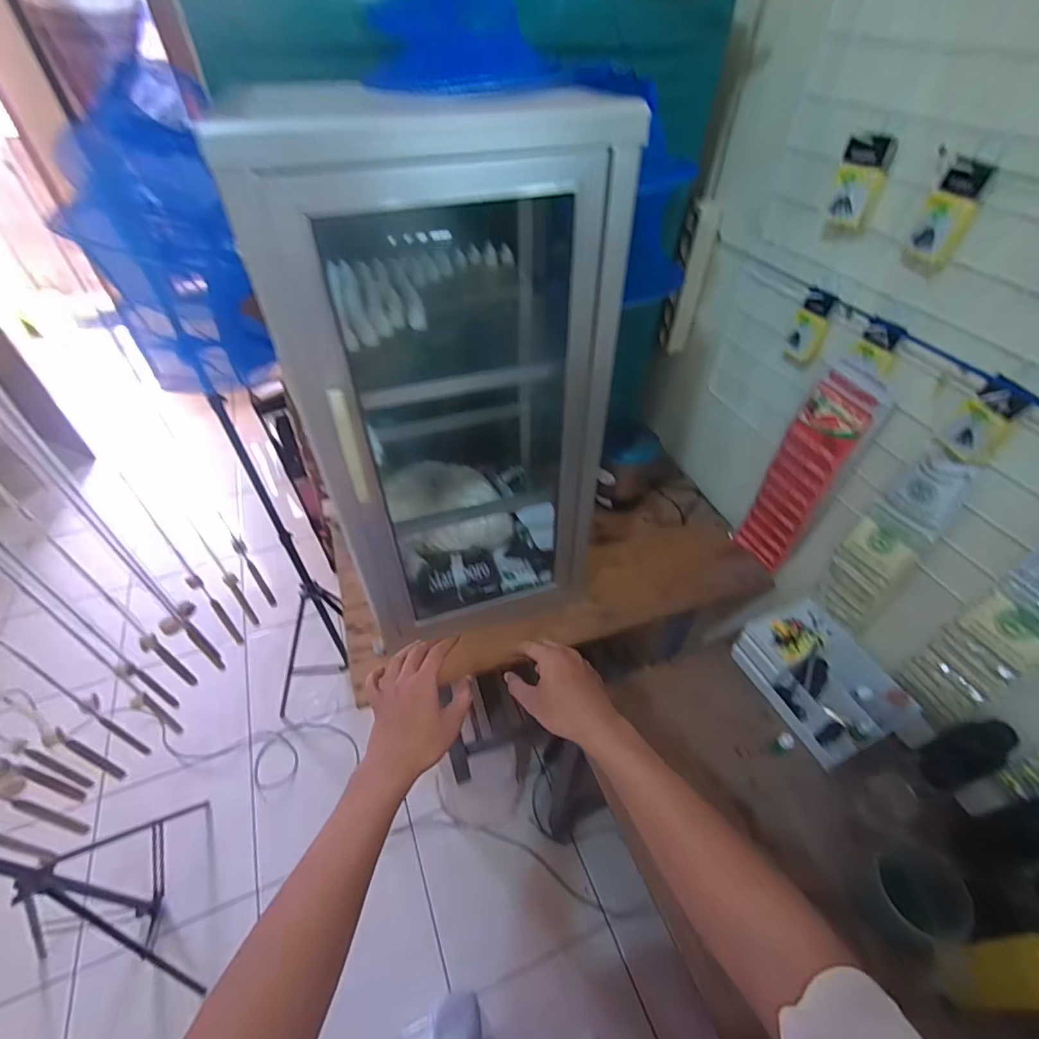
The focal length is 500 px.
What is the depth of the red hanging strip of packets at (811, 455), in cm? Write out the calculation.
Endpoints: (866, 373), (748, 552)
True span ≈ 35.3 cm
Apparent span = √((866 − 748)² + (552 − 373)²) = 214 px
Distance = focal length × true span ÷ apparent span = 500 × 35.3 ÷ 214 = 82.5 cm
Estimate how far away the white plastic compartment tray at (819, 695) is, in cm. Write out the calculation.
Endpoints: (786, 606), (912, 745)
True span ≈ 31.0 cm
Apparent span = √((912 − 786)² + (745 − 606)²) = 188 px
Distance = focal length × true span ÷ apparent span = 500 × 31.0 ÷ 188 = 82.4 cm
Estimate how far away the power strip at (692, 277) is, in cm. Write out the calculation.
Endpoints: (710, 198), (669, 356)
True span ≈ 30.8 cm
Apparent span = √((710 − 669)² + (356 − 198)²) = 163 px
Distance = focal length × true span ÷ apparent span = 500 × 30.8 ÷ 163 = 94.5 cm
